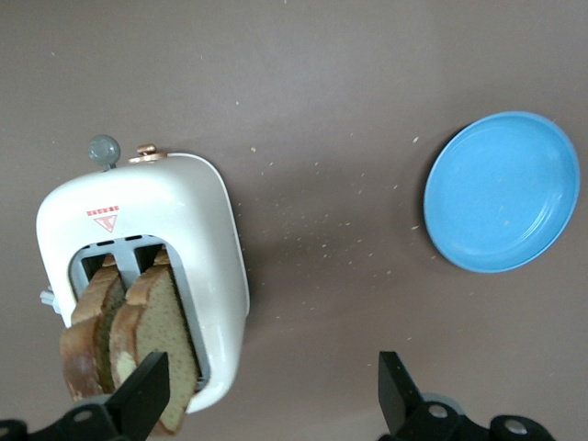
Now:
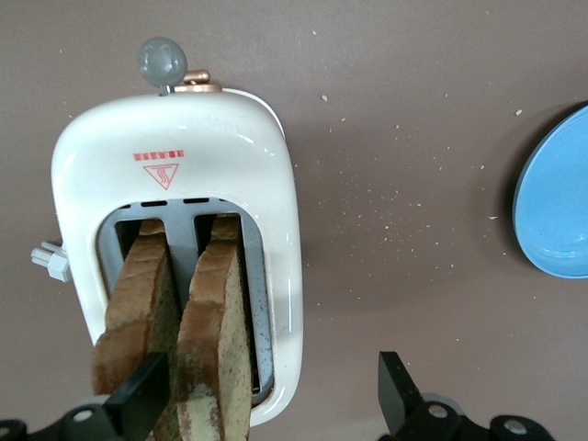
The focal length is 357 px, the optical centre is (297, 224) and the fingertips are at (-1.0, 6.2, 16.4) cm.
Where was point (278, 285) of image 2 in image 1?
[200, 292]
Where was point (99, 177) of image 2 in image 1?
[66, 229]
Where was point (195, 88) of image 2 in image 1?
[145, 158]
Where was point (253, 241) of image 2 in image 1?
[176, 262]
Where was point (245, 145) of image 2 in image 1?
[160, 199]
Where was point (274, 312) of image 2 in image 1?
[199, 313]
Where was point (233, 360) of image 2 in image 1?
[159, 344]
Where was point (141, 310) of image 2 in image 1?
[94, 310]
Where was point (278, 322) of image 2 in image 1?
[204, 320]
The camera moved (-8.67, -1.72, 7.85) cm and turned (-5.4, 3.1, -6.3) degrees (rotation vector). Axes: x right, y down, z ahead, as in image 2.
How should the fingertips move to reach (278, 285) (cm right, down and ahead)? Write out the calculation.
Match in image 1: (200, 292)
Lens distortion: small
Corrected for the turn = (200, 292) rotated by (5.4, -3.1, 6.3) degrees = (175, 246)
Parallax in x = 175 - 278 = -103 px
Pixels from centre = 175 - 297 = -122 px
Depth = (focal length * move right - pixels from centre * move ahead) / parallax = (357 * (-8.67) - (-122) * 7.85) / (-103) = (-3095.19 - (-957.7)) / (-103) = -2137.49 / (-103) = 20.8 cm
Right of the camera = (x - centre x) * depth / focal length = (278 - 297) * 20.8 / 357 = -1.1 cm
Down from the camera = (y - centre y) * depth / focal length = (285 - 224) * 20.8 / 357 = 3.6 cm
From the fingertips = (right, down, depth) - fingertips = (-1.1, 3.6, 20.8) - (-1.0, 6.2, 16.4) = (-0.1, -2.6, 4.4) cm
If I closed now, would that point be between the fingertips? no
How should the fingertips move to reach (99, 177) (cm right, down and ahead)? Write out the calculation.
Match in image 1: (66, 229)
Lens distortion: small
Corrected for the turn = (66, 229) rotated by (5.4, -3.1, 6.3) degrees = (39, 167)
Parallax in x = 39 - 99 = -60 px
Pixels from centre = 39 - 297 = -258 px
Depth = (focal length * move right - pixels from centre * move ahead) / parallax = (357 * (-8.67) - (-258) * 7.85) / (-60) = (-3095.19 - (-2025.3)) / (-60) = -1069.89 / (-60) = 17.8 cm
Right of the camera = (x - centre x) * depth / focal length = (99 - 297) * 17.8 / 357 = -9.9 cm
Down from the camera = (y - centre y) * depth / focal length = (177 - 224) * 17.8 / 357 = -2.3 cm
From the fingertips = (right, down, depth) - fingertips = (-9.9, -2.3, 17.8) - (-1.0, 6.2, 16.4) = (-8.9, -8.5, 1.4) cm
If I closed now, would that point be between the fingertips? no
